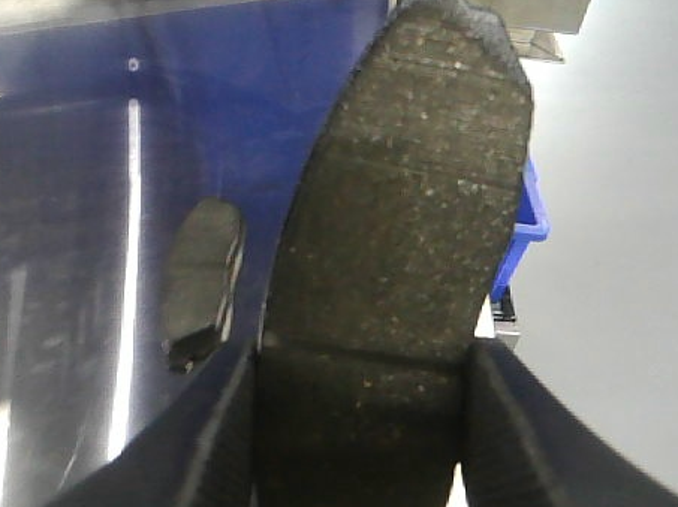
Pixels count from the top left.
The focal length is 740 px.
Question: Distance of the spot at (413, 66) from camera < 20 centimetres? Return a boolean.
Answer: True

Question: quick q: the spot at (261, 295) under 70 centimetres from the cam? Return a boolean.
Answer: True

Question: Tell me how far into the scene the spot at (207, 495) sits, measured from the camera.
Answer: 8.4 centimetres.

